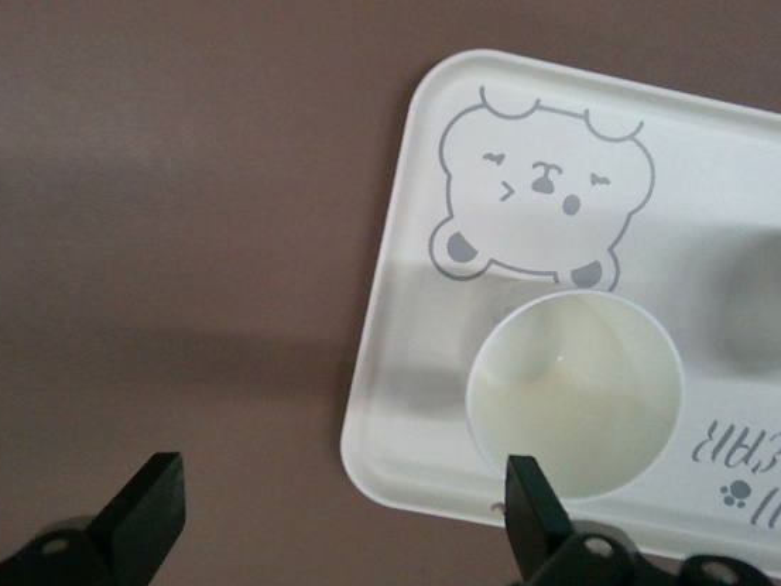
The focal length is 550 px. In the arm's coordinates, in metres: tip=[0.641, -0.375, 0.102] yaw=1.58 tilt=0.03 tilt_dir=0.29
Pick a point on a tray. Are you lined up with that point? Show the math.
Tray: pixel (682, 206)
Where the gripper would land: (355, 381)
Gap right in the picture ≈ 0.159 m
Gap up in the picture ≈ 0.081 m
Picture right, in the arm's axes = (cos(yaw), sin(yaw)) = (cos(1.58), sin(1.58)) = (-0.009, 1.000)
Picture up, in the arm's axes = (-sin(yaw), cos(yaw)) = (-1.000, -0.009)
Move = gap right * picture right + gap up * picture up = 0.159 * (-0.009, 1.000) + 0.081 * (-1.000, -0.009) = (-0.082, 0.158) m
Goal = tip + move = (0.641, -0.375) + (-0.082, 0.158) = (0.559, -0.217) m
Length of the move = sqrt((-0.082)^2 + 0.158^2) = 0.178 m
Lined up (within 0.02 m)? 0.178 >= 0.02, so no
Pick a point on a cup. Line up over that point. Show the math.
Cup: pixel (576, 377)
Where the gripper would land: (355, 381)
Gap right in the picture ≈ 0.108 m
Gap up in the picture ≈ -0.001 m
Picture right, in the arm's axes = (cos(yaw), sin(yaw)) = (cos(1.58), sin(1.58)) = (-0.009, 1.000)
Picture up, in the arm's axes = (-sin(yaw), cos(yaw)) = (-1.000, -0.009)
Move = gap right * picture right + gap up * picture up = 0.108 * (-0.009, 1.000) + (-0.001) * (-1.000, -0.009) = (0.000, 0.108) m
Goal = tip + move = (0.641, -0.375) + (0.000, 0.108) = (0.641, -0.267) m
Length of the move = sqrt(0.000^2 + 0.108^2) = 0.108 m
Lined up to begin with (within 0.02 m)? 0.108 >= 0.02, so no
